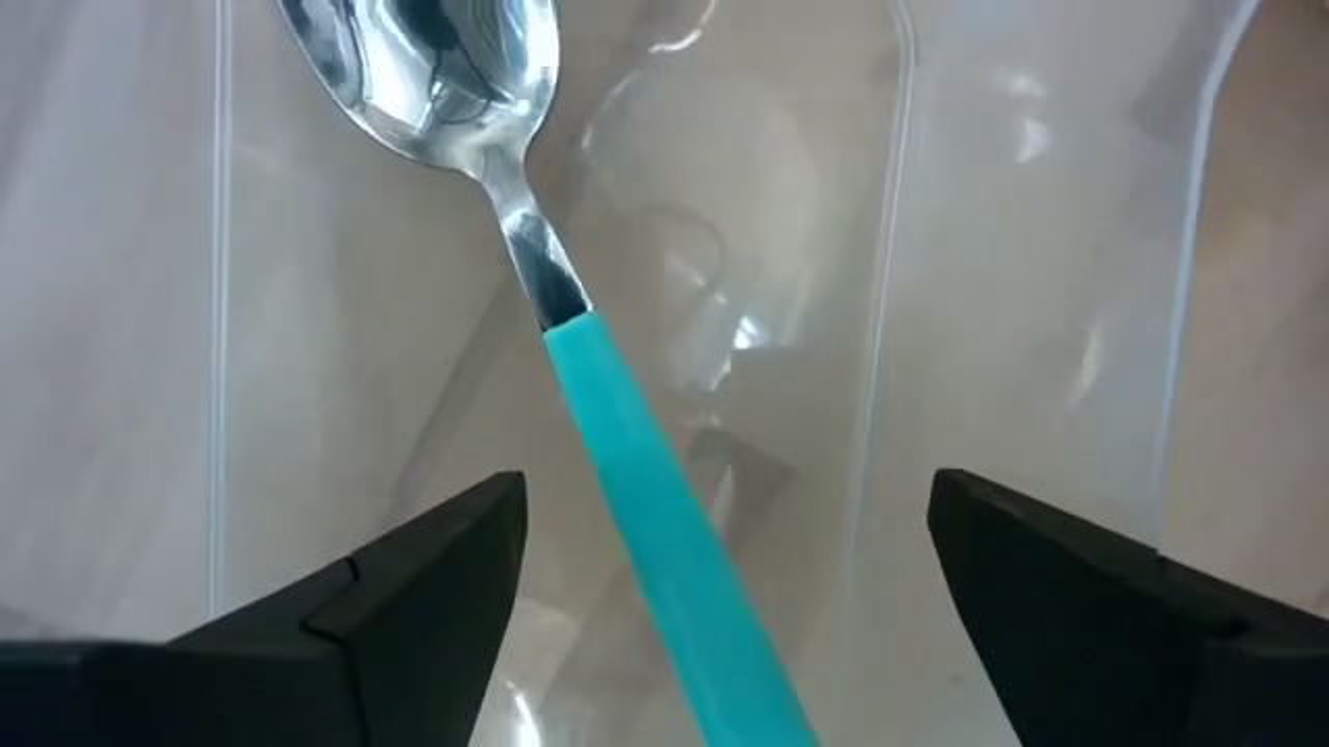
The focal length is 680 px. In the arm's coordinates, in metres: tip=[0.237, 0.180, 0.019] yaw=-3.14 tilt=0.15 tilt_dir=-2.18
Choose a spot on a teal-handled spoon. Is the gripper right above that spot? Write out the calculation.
Teal-handled spoon: at (621, 395)
Spot straight below the gripper: (705, 437)
Offset right in the picture: about -0.017 m
Offset up in the picture: about 0.018 m
Picture right, in the arm's axes = (cos(yaw), sin(yaw)) = (cos(-3.14), sin(-3.14)) = (-1.000, -0.002)
Picture up, in the arm's axes = (-sin(yaw), cos(yaw)) = (0.002, -1.000)
Move = offset right * picture right + offset up * picture up = -0.017 * (-1.000, -0.002) + 0.018 * (0.002, -1.000) = (0.017, -0.018) m
Goal = tip + move = (0.237, 0.180) + (0.017, -0.018) = (0.254, 0.162) m
Distance to move = sqrt(0.017^2 + (-0.018)^2) = 0.025 m
Lined up (within 0.02 m)? 0.025 >= 0.02, so no
